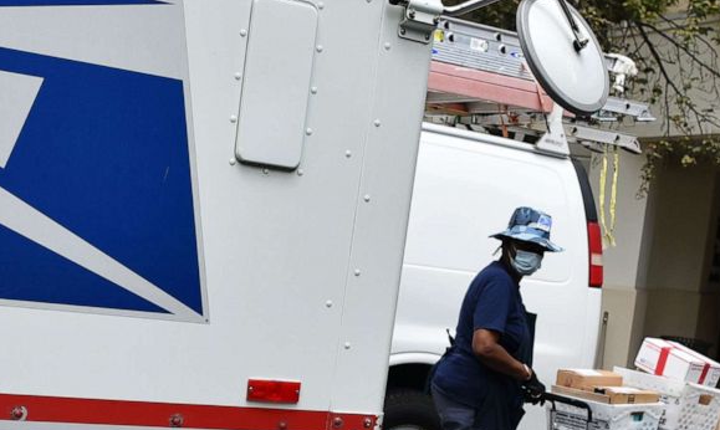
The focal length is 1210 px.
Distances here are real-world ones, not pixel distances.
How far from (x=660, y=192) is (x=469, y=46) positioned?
10988mm

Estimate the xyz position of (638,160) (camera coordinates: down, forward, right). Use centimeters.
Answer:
(-64, 1455, 328)

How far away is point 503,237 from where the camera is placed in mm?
5996

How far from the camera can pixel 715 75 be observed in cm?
1307

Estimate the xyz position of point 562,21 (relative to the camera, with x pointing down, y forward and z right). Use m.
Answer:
(-0.61, 3.85, 0.63)

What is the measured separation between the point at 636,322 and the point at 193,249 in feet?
44.0

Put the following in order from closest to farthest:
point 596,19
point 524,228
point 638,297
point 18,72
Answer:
1. point 18,72
2. point 524,228
3. point 596,19
4. point 638,297

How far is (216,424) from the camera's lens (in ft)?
10.4

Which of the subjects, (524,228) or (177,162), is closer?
(177,162)

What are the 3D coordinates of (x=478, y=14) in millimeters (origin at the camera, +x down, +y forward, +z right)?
(-2207, 13475, 1294)

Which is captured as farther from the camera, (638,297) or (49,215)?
(638,297)

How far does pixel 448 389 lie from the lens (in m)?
6.02

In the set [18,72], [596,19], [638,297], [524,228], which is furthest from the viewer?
[638,297]

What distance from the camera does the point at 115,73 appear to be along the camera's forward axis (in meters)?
3.02

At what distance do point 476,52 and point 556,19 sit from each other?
2717 mm

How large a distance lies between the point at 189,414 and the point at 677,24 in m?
11.3

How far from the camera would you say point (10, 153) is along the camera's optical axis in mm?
2897

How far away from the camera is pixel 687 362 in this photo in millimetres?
6736

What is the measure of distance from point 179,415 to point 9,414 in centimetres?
44

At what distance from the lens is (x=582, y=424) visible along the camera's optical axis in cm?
653

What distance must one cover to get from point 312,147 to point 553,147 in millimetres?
4589

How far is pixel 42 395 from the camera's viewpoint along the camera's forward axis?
294 cm

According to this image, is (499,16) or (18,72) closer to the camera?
(18,72)
